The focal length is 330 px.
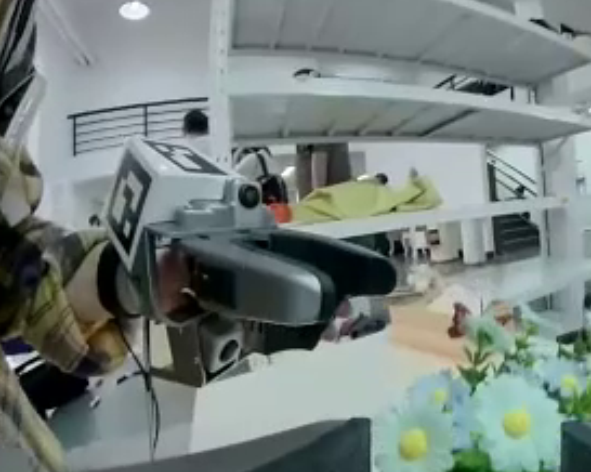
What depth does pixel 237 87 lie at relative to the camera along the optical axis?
957 mm

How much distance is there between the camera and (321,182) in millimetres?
2005

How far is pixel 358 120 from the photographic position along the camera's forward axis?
4.465 feet

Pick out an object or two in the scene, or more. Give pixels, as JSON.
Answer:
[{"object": "flowers", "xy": [486, 457]}]

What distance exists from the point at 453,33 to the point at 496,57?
0.42m

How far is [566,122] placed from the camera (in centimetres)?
119.6

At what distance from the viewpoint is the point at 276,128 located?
1438mm

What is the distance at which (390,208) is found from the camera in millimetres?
1086

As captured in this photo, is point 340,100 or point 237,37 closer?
point 340,100

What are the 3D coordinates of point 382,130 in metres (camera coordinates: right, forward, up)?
(0.397, 1.590, 0.529)

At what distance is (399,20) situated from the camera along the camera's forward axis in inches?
49.81

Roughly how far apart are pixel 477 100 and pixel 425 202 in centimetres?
48.6

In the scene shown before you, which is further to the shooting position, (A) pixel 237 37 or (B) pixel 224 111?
(A) pixel 237 37

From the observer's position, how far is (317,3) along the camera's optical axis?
118.6 centimetres

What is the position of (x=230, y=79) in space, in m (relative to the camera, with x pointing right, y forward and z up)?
(-0.204, 0.961, 0.433)

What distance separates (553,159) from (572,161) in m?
0.14

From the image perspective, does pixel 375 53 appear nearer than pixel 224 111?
No

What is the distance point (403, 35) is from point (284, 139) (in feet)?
2.40
